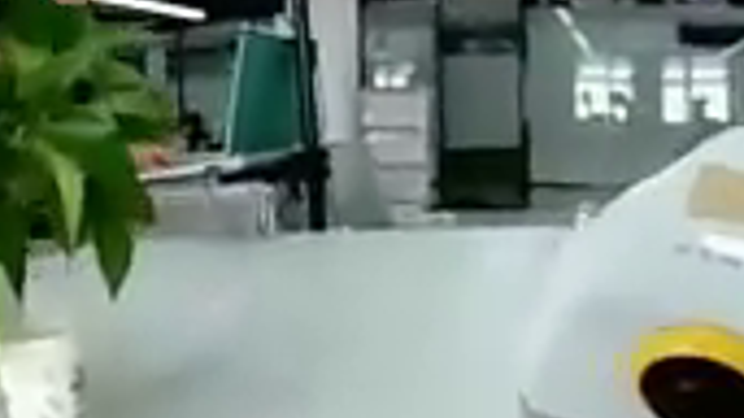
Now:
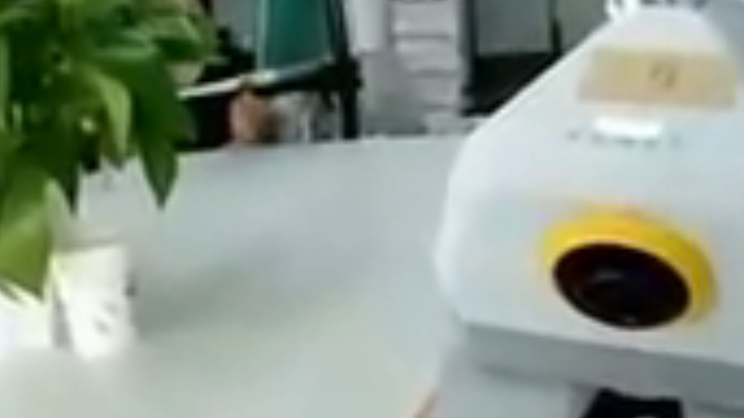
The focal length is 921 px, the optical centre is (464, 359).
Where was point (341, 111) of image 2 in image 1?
[309, 201]
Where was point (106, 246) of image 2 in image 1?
[52, 337]
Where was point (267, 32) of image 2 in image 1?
[236, 117]
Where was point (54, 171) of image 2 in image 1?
out of view
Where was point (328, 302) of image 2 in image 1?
[289, 406]
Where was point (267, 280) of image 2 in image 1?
[225, 379]
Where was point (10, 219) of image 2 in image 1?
out of view
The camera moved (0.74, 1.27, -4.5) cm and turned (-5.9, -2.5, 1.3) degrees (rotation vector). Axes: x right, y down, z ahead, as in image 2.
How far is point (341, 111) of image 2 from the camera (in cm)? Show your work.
Match in image 1: (309, 201)
Lens distortion: too large to triangulate
Depth by eye ≈ 192.9 cm
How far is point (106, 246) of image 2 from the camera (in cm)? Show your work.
Match in image 1: (52, 337)
Lens distortion: too large to triangulate
Depth by eye ≈ 62.6 cm
